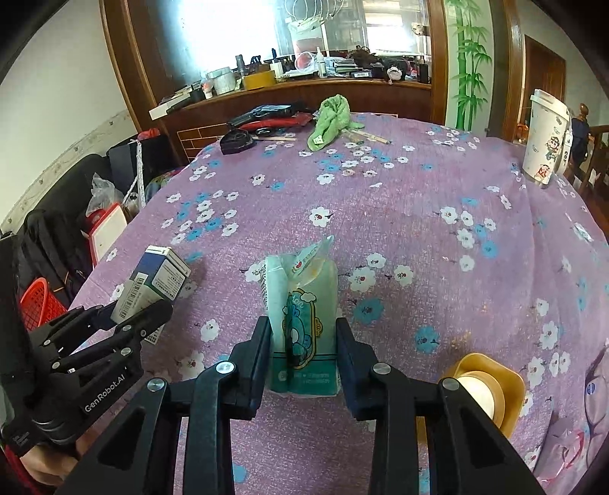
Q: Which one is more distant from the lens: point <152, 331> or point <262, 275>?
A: point <262, 275>
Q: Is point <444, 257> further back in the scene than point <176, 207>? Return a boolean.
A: false
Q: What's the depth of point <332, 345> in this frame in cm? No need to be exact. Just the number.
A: 10
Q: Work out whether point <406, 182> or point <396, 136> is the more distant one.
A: point <396, 136>
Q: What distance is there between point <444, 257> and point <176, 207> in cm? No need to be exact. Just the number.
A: 36
